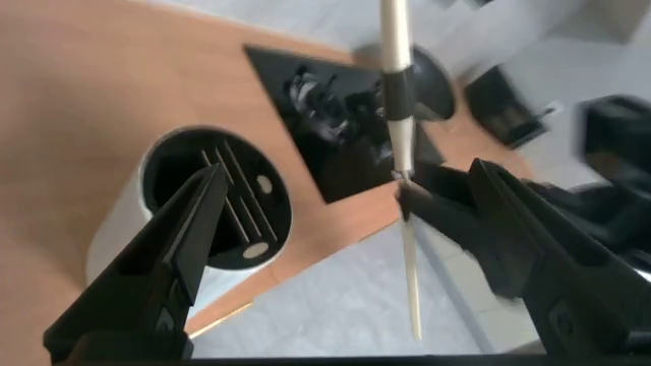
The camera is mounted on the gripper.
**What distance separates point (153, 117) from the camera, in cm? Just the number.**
51.5

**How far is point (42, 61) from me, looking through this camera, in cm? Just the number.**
43.7

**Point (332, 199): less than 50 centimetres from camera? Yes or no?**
no

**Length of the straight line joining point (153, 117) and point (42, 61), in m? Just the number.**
0.149

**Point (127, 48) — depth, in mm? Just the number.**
540

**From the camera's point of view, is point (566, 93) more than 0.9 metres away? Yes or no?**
yes

